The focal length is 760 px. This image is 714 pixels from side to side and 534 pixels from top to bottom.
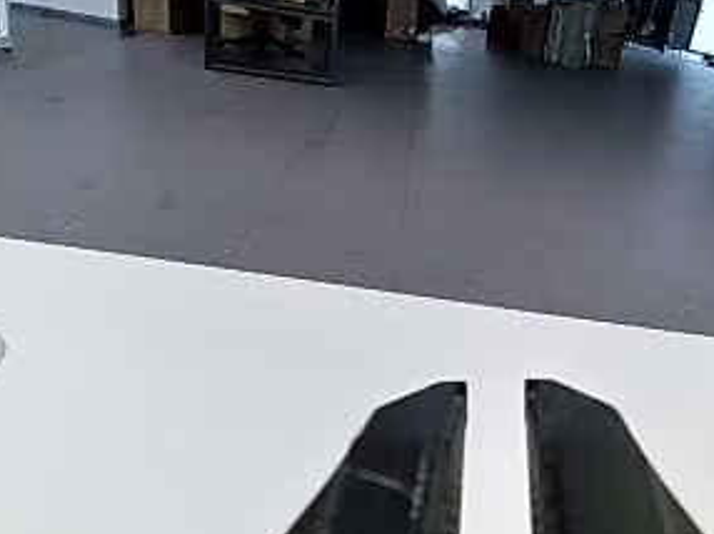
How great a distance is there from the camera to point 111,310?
1.442ft

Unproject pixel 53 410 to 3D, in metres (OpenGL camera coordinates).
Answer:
(-0.127, -0.063, -0.351)

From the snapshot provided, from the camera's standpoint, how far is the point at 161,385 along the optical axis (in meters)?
0.375

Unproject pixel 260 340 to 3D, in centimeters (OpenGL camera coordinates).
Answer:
(-5.1, -4.0, -42.4)

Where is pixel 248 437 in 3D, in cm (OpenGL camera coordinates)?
(-4.7, -7.5, -34.0)

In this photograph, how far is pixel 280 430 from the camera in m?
0.348

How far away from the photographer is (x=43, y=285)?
0.459m

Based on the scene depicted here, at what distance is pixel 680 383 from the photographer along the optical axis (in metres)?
0.419

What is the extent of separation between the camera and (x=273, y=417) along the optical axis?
356mm

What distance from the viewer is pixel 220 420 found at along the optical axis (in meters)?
0.352

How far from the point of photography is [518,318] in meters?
0.484

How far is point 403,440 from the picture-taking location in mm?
75
